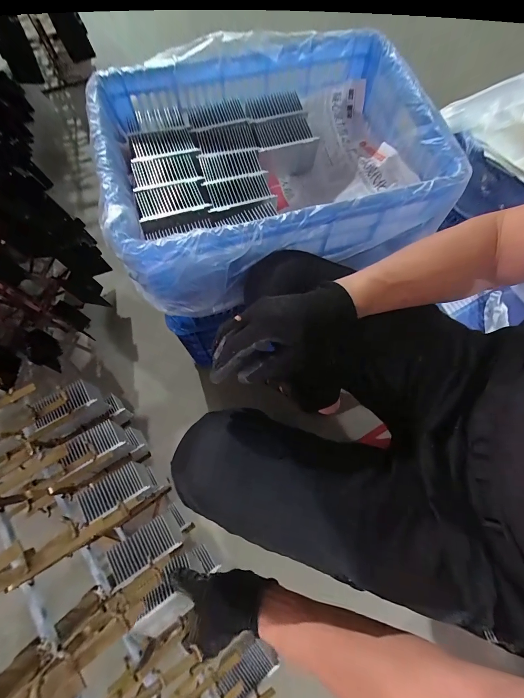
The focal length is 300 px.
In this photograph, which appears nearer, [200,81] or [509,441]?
[509,441]

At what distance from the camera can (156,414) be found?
801 millimetres

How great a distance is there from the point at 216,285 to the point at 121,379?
57.4cm

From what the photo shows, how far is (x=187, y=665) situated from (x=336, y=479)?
29.4 centimetres

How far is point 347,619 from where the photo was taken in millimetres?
338

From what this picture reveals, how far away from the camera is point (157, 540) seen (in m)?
0.47

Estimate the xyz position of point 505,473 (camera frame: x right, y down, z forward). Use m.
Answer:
(0.251, 0.129, 0.311)

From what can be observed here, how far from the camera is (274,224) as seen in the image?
1.213 feet

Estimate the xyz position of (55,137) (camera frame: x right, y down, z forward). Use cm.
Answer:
(-75.4, -77.1, 109.9)

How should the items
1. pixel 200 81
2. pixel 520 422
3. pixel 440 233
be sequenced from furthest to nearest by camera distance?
1. pixel 200 81
2. pixel 440 233
3. pixel 520 422

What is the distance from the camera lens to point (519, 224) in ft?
1.07

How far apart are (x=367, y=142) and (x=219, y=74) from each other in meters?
0.28

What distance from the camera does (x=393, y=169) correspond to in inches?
19.66

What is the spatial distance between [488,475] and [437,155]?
425mm

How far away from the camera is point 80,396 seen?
0.53 metres

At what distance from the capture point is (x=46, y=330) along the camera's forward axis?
2.831 feet

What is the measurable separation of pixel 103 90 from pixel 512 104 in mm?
863

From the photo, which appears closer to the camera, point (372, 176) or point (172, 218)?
point (172, 218)

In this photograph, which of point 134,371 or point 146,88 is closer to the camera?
point 146,88

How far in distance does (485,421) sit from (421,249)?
0.681ft

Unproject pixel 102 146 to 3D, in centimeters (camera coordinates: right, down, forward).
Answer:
(-21.6, -27.5, 40.8)

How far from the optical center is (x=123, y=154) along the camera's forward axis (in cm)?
48.2

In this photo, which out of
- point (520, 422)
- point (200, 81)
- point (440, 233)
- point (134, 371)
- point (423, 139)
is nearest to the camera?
point (520, 422)
